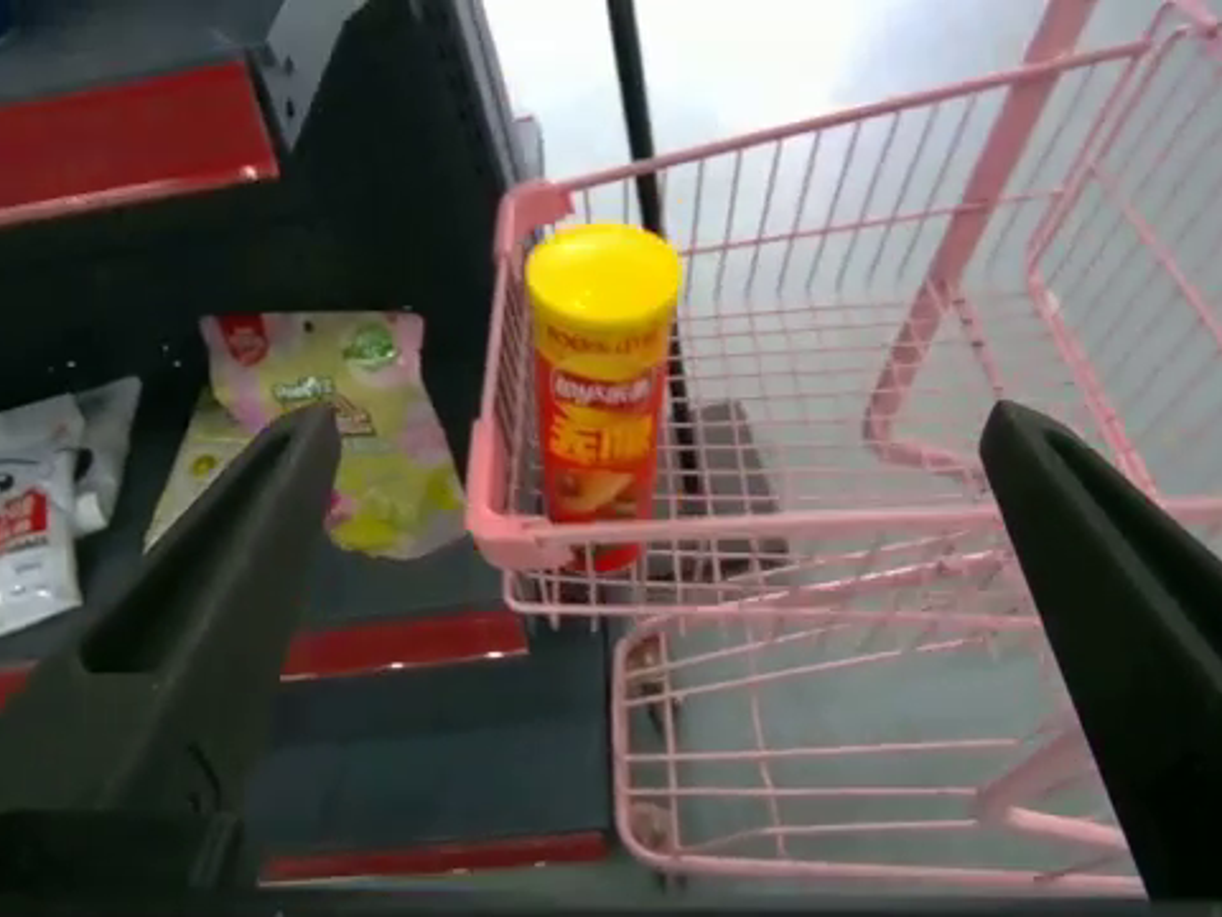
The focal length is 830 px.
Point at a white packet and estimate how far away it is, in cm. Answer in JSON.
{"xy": [3, 454], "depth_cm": 75.7}
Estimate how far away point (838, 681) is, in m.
1.057
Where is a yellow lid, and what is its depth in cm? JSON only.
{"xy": [604, 268], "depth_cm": 36.3}
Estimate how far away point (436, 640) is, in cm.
64.5
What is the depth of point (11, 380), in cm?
83.0
